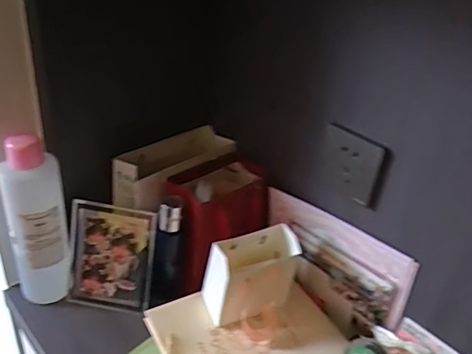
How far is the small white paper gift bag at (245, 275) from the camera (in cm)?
65.7
